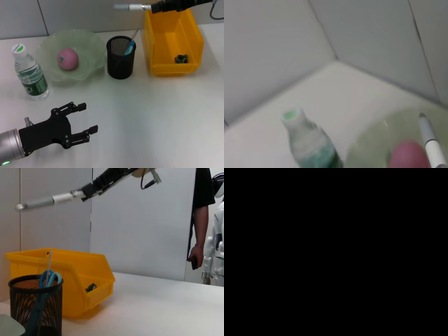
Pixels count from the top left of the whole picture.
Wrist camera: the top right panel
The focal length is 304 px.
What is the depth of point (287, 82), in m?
0.888
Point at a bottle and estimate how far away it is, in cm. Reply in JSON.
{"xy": [307, 140], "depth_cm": 44.8}
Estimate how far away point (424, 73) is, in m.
0.597
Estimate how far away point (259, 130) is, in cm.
74.1
